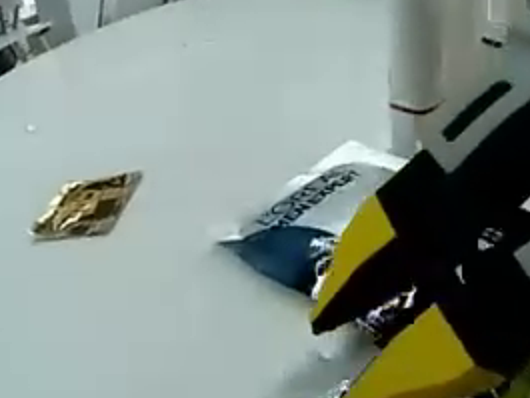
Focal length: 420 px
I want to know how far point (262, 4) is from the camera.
roughly 31.3 inches
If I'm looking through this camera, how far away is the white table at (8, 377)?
roughly 6.3 inches
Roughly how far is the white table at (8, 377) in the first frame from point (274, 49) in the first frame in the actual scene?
roughly 17.4 inches
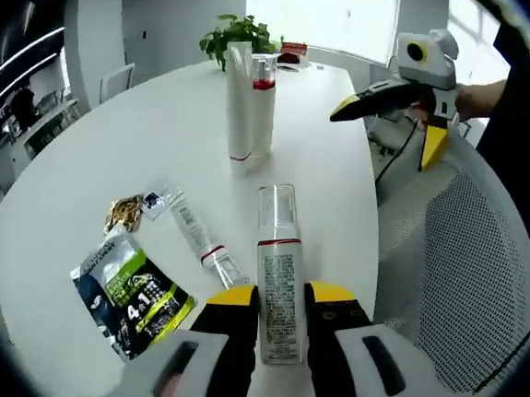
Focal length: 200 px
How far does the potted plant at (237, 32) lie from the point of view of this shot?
roughly 26.2 inches
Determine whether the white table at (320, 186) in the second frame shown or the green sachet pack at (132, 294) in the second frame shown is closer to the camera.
the green sachet pack
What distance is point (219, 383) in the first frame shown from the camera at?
roughly 5.7 inches
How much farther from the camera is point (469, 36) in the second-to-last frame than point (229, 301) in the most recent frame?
5.2 inches
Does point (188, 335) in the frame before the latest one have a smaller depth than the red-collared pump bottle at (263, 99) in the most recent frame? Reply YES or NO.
YES
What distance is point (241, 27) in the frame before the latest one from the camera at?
roughly 24.9 inches
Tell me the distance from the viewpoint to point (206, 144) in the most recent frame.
roughly 14.1 inches
